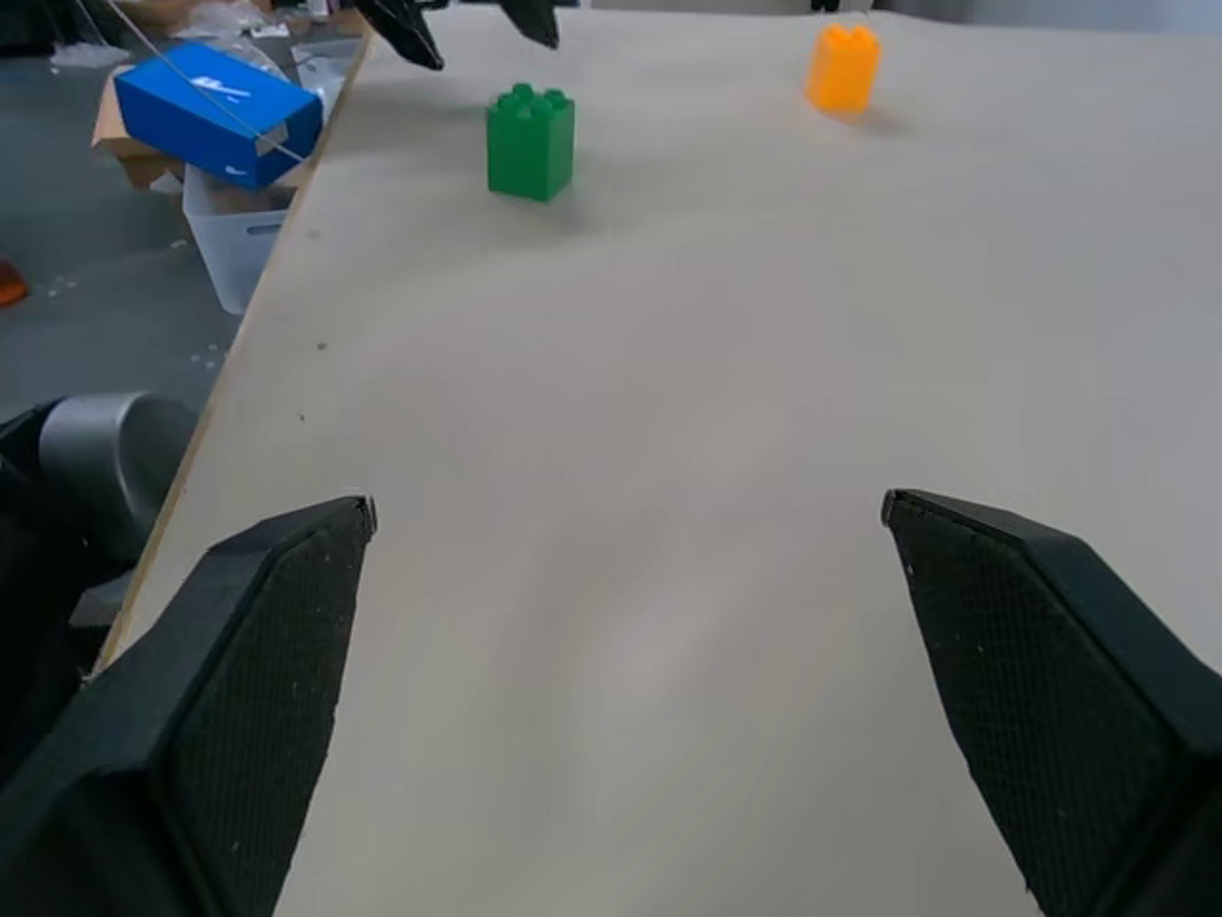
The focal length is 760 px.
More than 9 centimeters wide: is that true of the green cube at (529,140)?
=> no
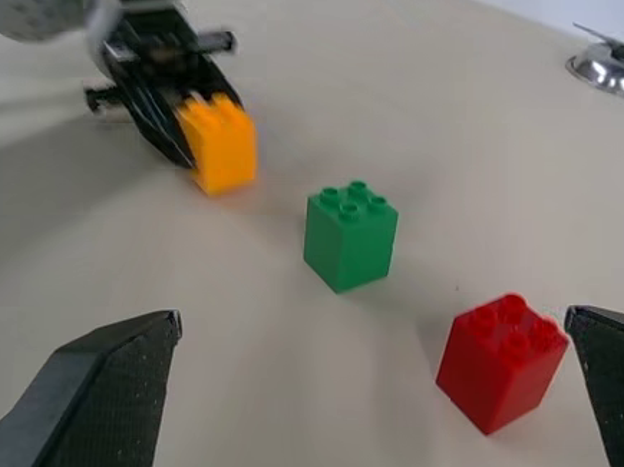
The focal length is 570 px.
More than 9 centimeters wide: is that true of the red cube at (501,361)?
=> no
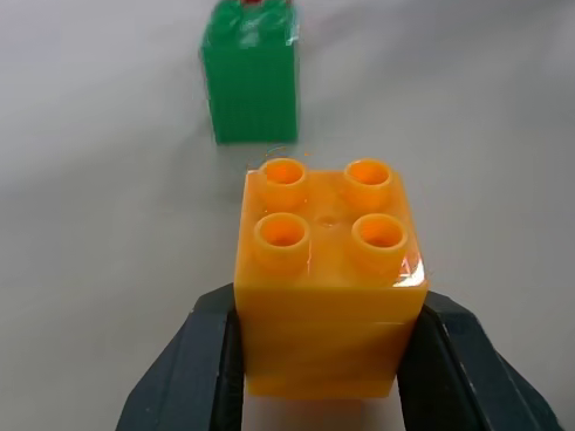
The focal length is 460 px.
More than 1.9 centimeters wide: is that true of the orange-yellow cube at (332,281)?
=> yes
